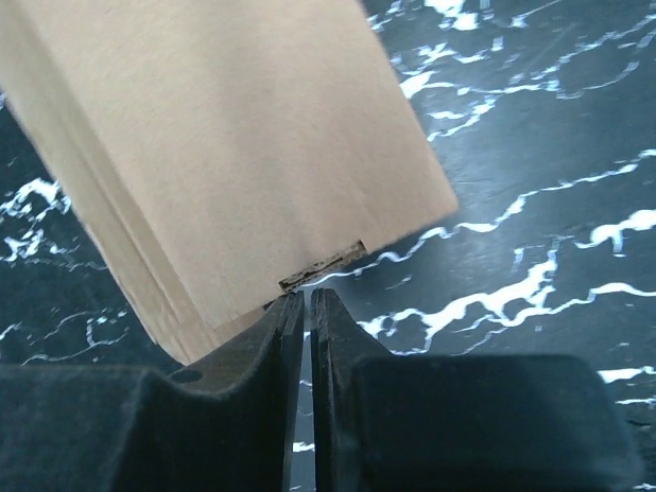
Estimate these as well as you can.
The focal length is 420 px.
the point at (x=190, y=352) vs the point at (x=587, y=192), which is further away
Answer:
Looks like the point at (x=190, y=352).
When you look at this picture and think about how far things are from the camera, which would you say is nearer, the point at (x=639, y=401) or the point at (x=443, y=25)?
Answer:
The point at (x=443, y=25) is closer.
Could you estimate how far the point at (x=525, y=242) is from the camera?
Answer:
18.1 cm from the camera.
How far into the scene is the point at (x=644, y=332), counting from the camera?
Answer:
Maybe 18.3 cm.
depth of the point at (x=367, y=145)
Answer:
Somewhere near 17.3 cm.
how far the point at (x=587, y=192) from the point at (x=525, y=242)
Answer:
About 3.1 cm, straight-line.
